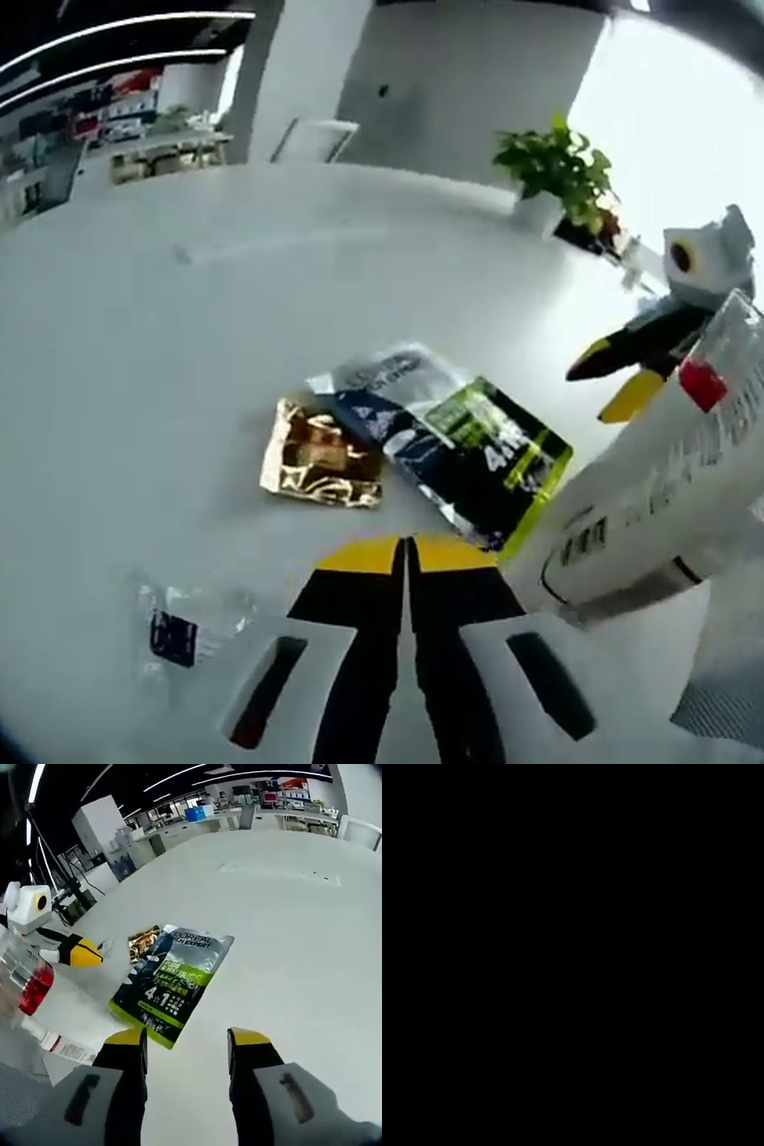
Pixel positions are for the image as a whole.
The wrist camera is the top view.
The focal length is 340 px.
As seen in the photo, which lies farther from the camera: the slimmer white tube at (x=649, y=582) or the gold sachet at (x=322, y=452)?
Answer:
The gold sachet.
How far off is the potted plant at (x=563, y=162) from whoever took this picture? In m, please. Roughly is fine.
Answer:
About 0.65 metres.
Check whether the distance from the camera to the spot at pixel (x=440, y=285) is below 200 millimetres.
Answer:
No.
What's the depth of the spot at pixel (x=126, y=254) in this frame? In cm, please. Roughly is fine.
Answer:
About 29 centimetres.
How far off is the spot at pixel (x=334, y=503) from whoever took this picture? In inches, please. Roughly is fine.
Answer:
About 6 inches.
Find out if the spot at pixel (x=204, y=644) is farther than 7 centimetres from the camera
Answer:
Yes.
